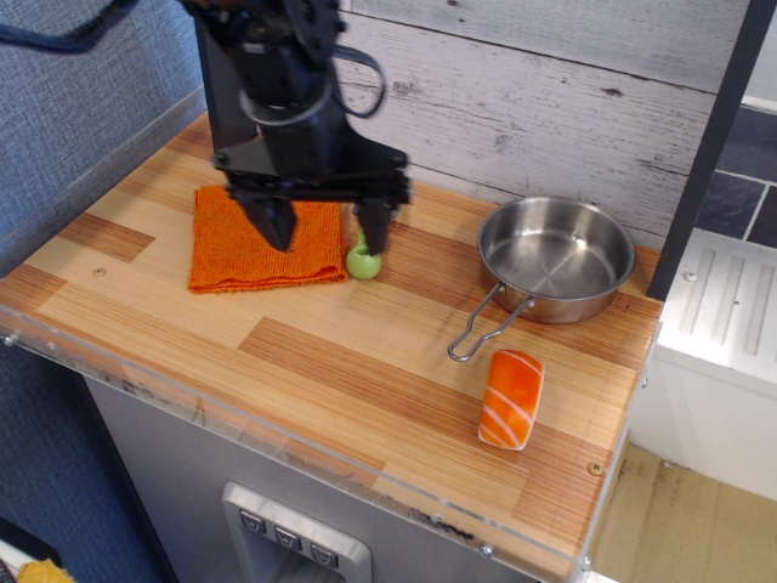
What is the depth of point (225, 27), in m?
0.314
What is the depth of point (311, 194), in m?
0.388
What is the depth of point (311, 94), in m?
0.329
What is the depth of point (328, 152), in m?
0.358
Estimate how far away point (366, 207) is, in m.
0.374
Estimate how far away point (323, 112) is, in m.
0.347
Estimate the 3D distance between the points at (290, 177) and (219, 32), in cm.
8.0
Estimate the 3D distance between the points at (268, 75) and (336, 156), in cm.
6.5
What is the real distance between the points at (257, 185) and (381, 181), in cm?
6.8
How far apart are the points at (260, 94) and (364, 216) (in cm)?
8.6
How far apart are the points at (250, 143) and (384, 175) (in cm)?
7.2
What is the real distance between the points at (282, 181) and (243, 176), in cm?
2.0
